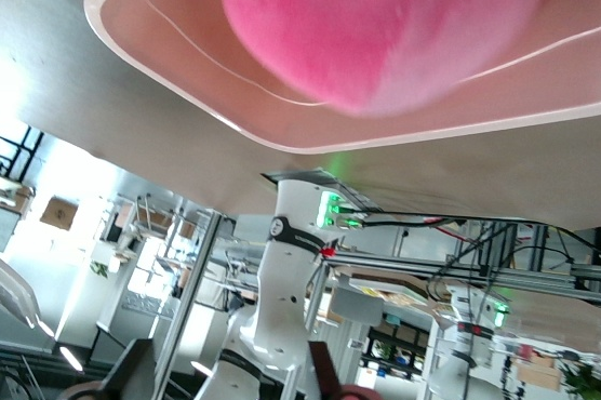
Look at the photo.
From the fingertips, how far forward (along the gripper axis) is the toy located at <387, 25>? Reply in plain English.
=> 13.9 centimeters more.
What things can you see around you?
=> Fluffy object, tray, robot arms, cables, metal frames, cardboard boxes
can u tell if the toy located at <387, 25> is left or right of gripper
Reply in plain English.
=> The toy located at <387, 25>? right.
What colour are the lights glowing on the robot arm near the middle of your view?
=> The lights on that arm are glowing green.
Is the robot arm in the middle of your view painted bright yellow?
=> No, it is mostly white.
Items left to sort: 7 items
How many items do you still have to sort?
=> 7 items
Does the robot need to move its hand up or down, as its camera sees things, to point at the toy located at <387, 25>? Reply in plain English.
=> Move the hand up.
